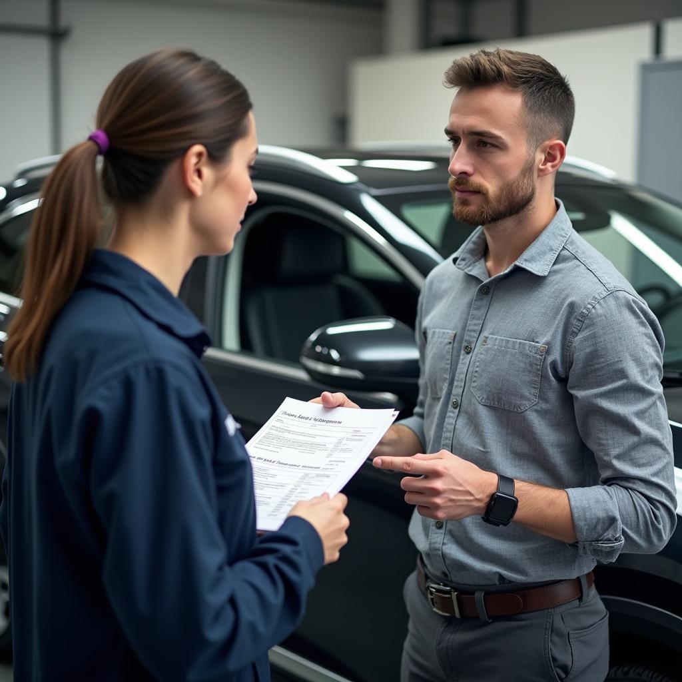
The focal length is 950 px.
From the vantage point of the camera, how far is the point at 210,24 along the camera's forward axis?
10039 millimetres

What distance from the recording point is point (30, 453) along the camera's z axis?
1140 mm

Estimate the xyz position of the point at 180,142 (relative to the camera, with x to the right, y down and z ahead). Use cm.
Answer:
(-18, -22, 108)

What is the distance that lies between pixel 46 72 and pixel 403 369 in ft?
27.0

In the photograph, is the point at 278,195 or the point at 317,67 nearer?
the point at 278,195

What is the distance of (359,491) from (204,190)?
3.58ft

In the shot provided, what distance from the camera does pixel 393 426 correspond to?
1.83m

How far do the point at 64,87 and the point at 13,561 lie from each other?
8.88 meters

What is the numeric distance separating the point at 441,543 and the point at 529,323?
1.36 ft

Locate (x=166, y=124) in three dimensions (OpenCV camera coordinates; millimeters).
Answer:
(-197, -244, 1078)

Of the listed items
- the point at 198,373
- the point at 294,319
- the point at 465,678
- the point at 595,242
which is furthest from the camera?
the point at 294,319

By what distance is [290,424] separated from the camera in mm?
1496

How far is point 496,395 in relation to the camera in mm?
1549

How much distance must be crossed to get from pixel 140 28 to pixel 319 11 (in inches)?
82.4

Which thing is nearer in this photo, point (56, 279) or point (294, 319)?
point (56, 279)

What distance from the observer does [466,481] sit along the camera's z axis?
1.42m

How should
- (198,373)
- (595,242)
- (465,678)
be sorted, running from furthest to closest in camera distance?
(595,242)
(465,678)
(198,373)

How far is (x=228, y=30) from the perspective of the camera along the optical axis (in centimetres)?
1016

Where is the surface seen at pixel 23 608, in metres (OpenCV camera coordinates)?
(-0.40, 0.34, 1.20)

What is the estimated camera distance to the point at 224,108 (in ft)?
3.66

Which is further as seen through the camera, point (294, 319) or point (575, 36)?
point (575, 36)

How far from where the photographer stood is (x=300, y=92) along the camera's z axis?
1068cm

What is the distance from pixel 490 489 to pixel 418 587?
413 millimetres
